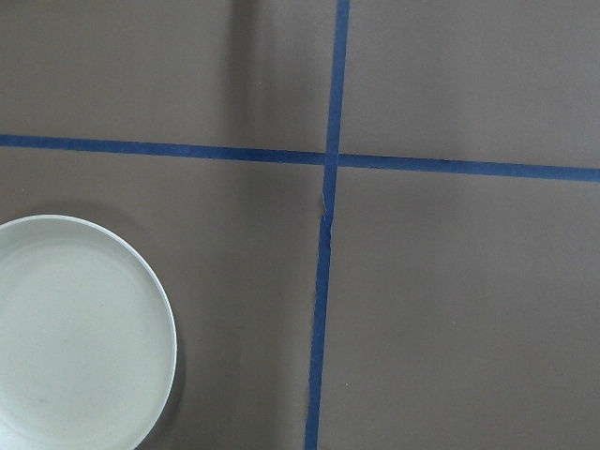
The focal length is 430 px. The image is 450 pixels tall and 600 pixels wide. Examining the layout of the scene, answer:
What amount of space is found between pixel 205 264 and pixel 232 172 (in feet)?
0.258

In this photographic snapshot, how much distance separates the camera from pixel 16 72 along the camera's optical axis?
366mm

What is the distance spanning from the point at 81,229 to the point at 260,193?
0.145 m

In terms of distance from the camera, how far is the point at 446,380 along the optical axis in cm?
33.7

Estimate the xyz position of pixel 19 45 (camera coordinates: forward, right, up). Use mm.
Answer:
(367, -240, 152)

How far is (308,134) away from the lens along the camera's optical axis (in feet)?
1.144

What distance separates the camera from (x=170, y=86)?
0.357m

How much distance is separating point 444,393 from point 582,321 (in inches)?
4.69

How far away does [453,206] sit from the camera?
34.0cm

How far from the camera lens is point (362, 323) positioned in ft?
1.122

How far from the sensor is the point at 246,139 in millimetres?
352

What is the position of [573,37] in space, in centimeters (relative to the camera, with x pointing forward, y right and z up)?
(33.8, 21.3, 14.6)

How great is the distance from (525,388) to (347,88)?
27.2 cm

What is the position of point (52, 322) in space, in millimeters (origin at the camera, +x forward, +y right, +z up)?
(358, -205, -81)

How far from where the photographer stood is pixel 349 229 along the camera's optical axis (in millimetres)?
345

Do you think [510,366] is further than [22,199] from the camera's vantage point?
No

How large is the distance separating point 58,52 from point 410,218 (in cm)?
32.3

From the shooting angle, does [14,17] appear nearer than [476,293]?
No

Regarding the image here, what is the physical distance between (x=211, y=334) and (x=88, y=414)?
0.394 feet

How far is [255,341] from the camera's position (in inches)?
13.66
